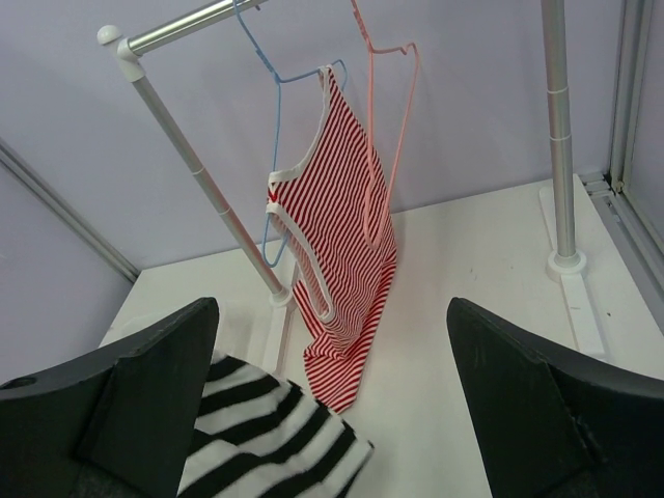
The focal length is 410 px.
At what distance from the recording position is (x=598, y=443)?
0.07m

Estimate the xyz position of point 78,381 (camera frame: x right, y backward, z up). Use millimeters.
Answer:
(-48, -74, -24)

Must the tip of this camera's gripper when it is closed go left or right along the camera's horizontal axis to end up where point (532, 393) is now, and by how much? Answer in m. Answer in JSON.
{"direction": "right", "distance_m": 0.044}

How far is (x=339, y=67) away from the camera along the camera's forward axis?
68.7 cm

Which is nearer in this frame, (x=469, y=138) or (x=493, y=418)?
(x=493, y=418)

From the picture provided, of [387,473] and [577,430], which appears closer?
[577,430]

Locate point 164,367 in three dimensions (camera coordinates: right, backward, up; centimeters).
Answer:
(-4.4, -10.3, -2.9)

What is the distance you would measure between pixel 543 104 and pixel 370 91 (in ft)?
0.99

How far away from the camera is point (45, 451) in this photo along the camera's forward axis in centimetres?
6.2

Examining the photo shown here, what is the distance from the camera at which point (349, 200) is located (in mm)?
601

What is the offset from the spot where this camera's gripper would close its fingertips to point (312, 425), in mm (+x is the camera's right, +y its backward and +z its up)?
(-24, -304, -174)

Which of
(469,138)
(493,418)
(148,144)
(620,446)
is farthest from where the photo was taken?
(148,144)

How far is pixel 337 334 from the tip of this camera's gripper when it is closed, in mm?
442

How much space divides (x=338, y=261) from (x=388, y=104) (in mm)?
334

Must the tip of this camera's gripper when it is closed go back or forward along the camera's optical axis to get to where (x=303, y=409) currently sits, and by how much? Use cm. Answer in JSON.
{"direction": "forward", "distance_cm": 31.6}

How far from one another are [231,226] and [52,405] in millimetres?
632

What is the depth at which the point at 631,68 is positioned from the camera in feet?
2.06

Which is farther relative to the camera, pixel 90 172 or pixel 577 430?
pixel 90 172

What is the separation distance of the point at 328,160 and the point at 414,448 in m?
0.41

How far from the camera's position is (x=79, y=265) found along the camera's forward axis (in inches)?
39.70

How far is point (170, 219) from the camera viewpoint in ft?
3.24

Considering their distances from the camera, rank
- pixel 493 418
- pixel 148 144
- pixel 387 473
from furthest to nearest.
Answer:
1. pixel 148 144
2. pixel 387 473
3. pixel 493 418

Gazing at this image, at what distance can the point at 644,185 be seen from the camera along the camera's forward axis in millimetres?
694

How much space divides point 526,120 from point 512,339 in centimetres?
74.1

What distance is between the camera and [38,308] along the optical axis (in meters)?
0.90

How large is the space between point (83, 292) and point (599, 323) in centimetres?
109.4

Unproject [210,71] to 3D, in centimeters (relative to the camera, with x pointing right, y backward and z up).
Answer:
(-22.2, -71.0, 32.1)
